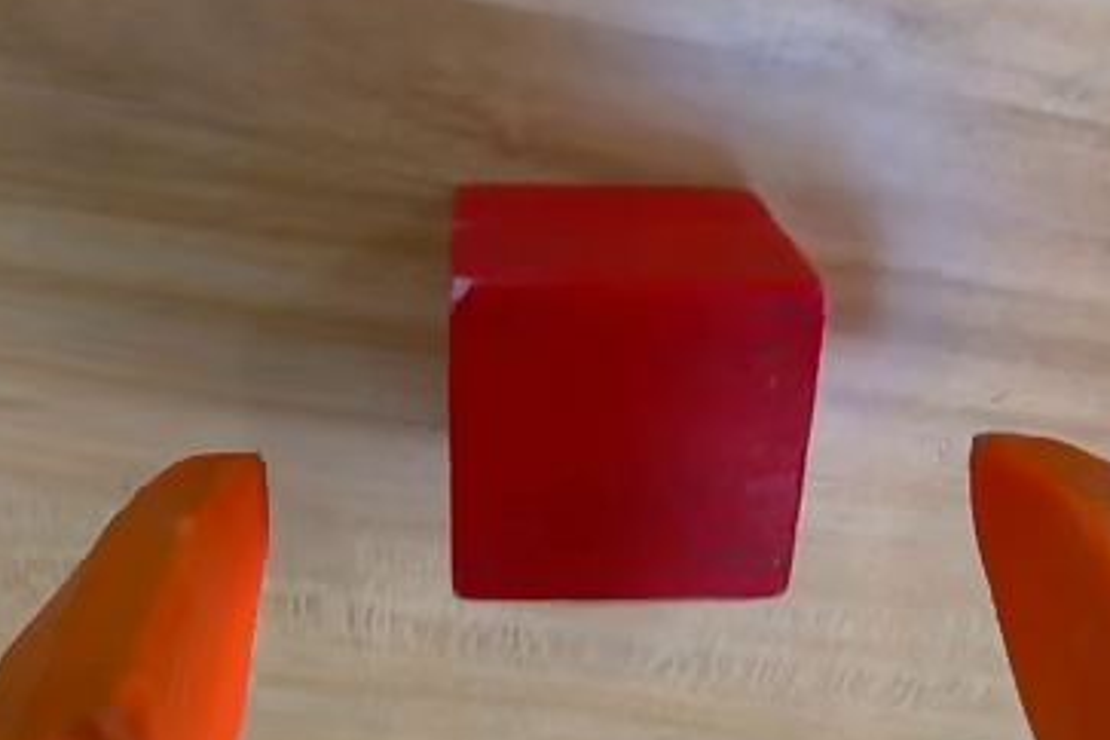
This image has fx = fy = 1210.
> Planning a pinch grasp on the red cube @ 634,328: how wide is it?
Around 0.039m
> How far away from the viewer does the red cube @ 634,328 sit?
Around 0.125m
